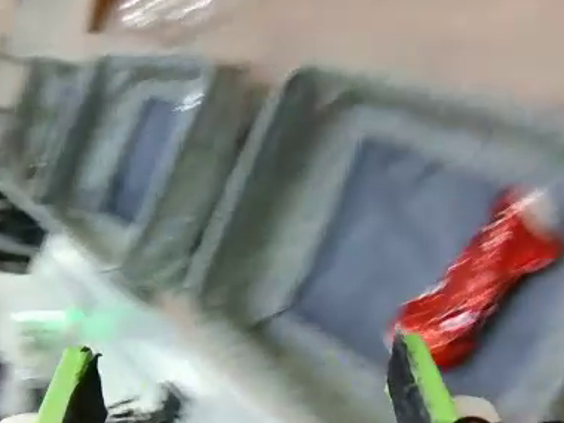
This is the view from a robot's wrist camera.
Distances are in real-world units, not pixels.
<question>distance point (299, 168) and point (437, 340)</question>
<answer>Straight line: 196 millimeters.</answer>
<question>Which lies at the greater depth: point (441, 175) or point (299, 168)?</question>
<answer>I think point (299, 168).</answer>
<question>Measured from the camera, is point (181, 186) farther than point (437, 340)?</question>
<answer>yes</answer>
<question>From this vantage point, how far off is point (527, 149)?</question>
<answer>About 341 millimeters from the camera.</answer>
<question>Which is the closer of the two, point (523, 322) or point (28, 376)?</question>
<answer>Closer: point (523, 322)</answer>
<question>Calculate the distance from point (28, 376) to point (441, 175).</question>
<answer>Somewhere around 898 millimeters.</answer>
